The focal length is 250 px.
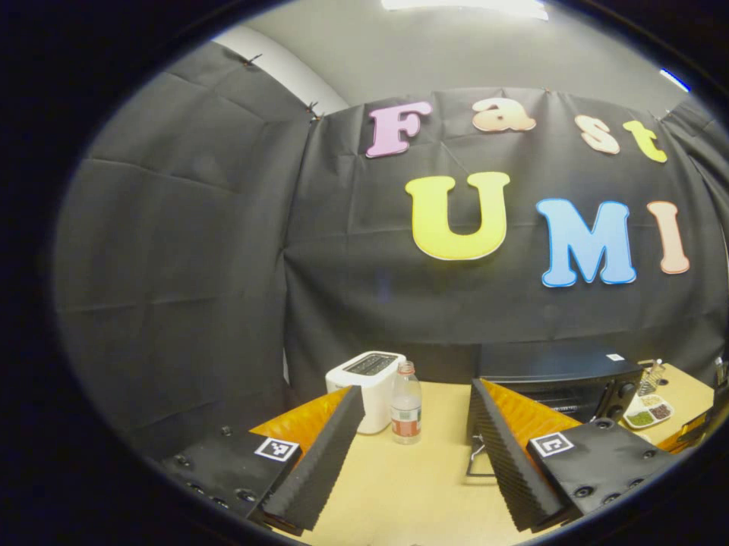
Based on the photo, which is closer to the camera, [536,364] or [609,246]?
[536,364]

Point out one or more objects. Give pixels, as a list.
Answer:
- oven door (481,459)

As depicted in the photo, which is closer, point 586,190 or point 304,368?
point 586,190

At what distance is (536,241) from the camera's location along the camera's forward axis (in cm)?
59.8

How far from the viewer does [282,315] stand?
906mm

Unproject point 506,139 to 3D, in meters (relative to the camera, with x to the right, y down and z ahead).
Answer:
(0.490, -0.570, 0.653)

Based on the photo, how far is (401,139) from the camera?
869 millimetres

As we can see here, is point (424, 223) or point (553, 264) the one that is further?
point (424, 223)

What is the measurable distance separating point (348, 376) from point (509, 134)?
102.7cm

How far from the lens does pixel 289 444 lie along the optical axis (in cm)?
7.1

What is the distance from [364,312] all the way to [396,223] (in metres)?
0.368

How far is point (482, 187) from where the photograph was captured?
682mm

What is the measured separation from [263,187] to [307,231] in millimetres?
292

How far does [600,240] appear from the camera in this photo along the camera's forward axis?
48.0 centimetres

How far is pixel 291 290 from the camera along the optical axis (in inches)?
37.50

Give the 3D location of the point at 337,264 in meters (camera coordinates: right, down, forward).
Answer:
(-0.100, -0.036, 0.887)

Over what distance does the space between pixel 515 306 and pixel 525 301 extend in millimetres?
34

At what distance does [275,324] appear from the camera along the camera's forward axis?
872 millimetres
